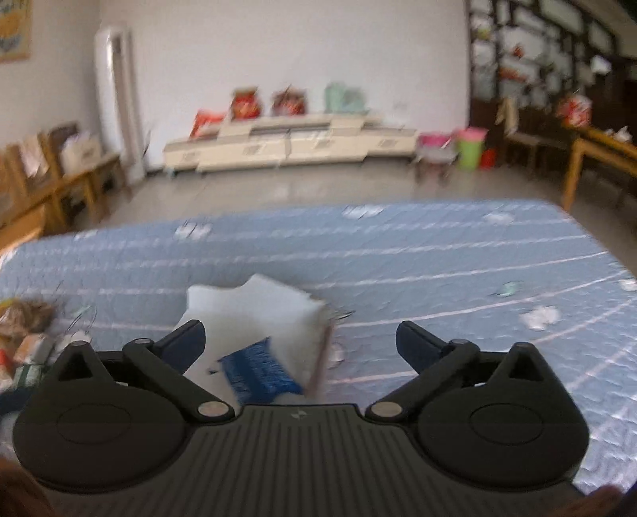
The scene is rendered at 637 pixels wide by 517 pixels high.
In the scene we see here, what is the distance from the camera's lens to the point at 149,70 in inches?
86.15

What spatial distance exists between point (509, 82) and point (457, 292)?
300.9cm

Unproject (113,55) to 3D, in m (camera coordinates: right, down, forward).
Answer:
(-1.883, -2.034, 2.035)

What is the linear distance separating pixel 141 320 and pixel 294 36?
8.372 feet

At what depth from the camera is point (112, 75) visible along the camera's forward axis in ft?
6.975

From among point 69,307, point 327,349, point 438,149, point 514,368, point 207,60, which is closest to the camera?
point 514,368

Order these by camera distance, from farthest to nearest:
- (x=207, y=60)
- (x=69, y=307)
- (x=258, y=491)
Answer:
1. (x=207, y=60)
2. (x=69, y=307)
3. (x=258, y=491)

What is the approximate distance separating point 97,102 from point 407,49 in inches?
121.89

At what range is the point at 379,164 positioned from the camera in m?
2.322

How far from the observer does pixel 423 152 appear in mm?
1769

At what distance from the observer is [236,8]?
1.851 metres

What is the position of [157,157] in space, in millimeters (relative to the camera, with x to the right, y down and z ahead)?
(-1435, -1016, 2645)

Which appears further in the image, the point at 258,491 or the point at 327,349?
the point at 327,349

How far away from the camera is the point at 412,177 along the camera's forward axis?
79.64 inches

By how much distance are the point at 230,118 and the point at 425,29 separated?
74.14 inches

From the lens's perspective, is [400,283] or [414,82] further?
[414,82]

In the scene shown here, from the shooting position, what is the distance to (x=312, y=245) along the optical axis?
34.0cm

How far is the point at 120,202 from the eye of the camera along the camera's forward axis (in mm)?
2111

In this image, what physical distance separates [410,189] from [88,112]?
3120 millimetres

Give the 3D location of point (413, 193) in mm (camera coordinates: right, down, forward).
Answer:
(692, -405, 1754)

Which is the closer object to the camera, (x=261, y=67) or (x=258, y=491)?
(x=258, y=491)

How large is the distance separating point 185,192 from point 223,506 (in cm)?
227.5

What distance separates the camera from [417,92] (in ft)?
6.926
